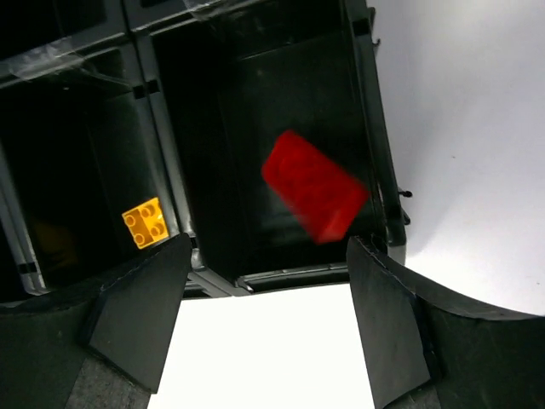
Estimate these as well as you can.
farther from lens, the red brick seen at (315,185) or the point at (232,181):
point at (232,181)
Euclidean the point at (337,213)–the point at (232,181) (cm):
8.6
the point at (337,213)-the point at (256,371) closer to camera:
point at (337,213)
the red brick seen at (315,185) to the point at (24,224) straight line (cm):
18.7
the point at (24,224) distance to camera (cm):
21.2
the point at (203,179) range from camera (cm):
20.8
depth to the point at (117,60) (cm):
18.9
